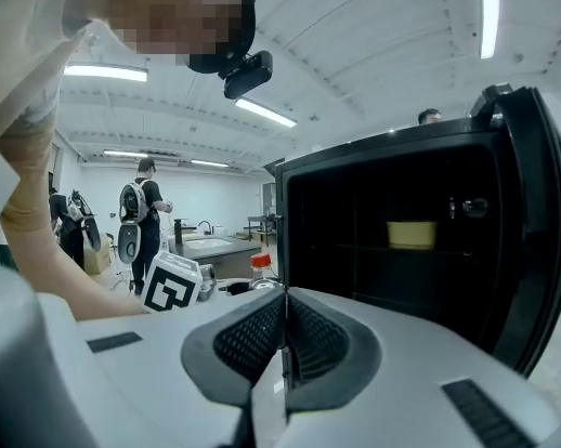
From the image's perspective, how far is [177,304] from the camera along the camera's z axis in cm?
17.5

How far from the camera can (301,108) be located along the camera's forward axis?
2801 millimetres

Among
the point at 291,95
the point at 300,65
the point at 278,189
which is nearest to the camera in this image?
the point at 278,189

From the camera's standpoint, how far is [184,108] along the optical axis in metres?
2.560

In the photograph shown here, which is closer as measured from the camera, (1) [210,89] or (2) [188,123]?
(1) [210,89]

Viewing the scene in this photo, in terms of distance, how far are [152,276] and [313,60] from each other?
9.146 ft

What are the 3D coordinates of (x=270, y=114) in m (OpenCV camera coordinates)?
(-0.202, -1.957, 2.533)

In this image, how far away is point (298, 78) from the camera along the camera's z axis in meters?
1.976

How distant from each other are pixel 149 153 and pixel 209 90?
361.1 cm

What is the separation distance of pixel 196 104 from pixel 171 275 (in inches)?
144.36

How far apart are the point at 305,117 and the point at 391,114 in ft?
6.310

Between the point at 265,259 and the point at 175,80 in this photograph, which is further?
the point at 175,80

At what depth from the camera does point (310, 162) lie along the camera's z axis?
29.5 cm

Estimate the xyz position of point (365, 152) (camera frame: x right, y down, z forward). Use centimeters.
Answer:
(13.6, -11.3, 22.5)

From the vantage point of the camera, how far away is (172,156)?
14.954ft

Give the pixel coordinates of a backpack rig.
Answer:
(129, 205)

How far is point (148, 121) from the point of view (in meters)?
2.806

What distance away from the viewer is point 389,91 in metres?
1.991

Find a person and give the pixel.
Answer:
[146,176]
